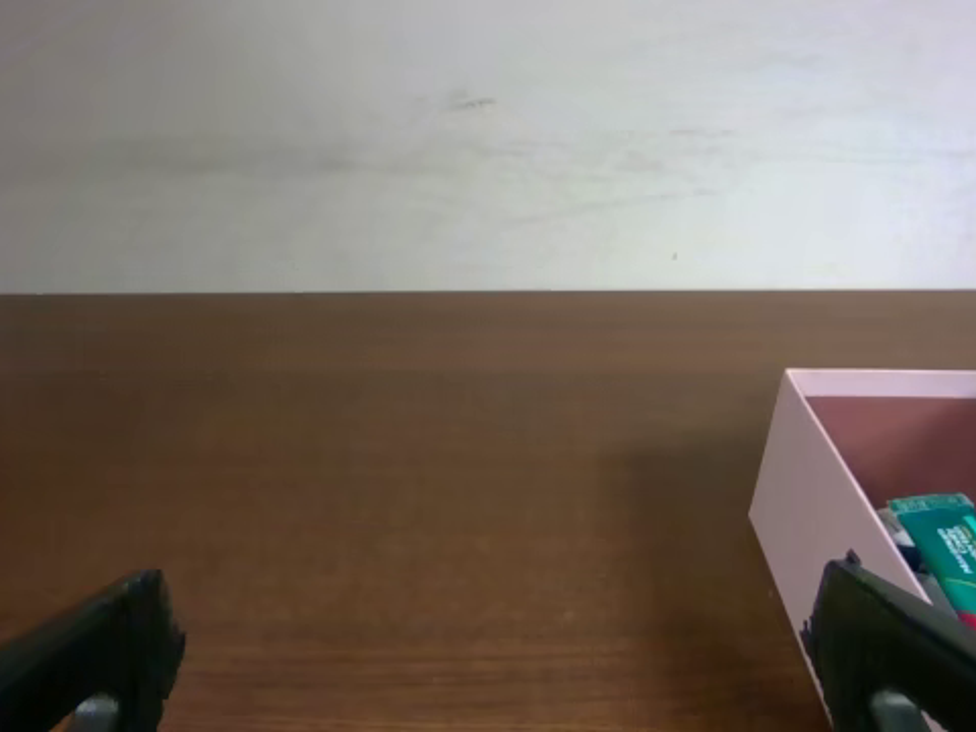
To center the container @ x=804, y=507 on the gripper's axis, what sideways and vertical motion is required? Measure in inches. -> In the gripper's frame, pointing the fingers straight at the container @ x=804, y=507 calls for a shift of 5.2 in right and 4.2 in down.
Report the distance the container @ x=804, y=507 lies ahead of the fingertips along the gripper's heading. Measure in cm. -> 15.8 cm more.
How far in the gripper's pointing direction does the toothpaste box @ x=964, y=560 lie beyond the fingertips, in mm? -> Something like 129 mm.
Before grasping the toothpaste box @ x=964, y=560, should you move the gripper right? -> yes
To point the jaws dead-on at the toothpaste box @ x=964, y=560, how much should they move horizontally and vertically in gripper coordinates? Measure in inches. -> Move the gripper 7.3 in right and 4.3 in down.
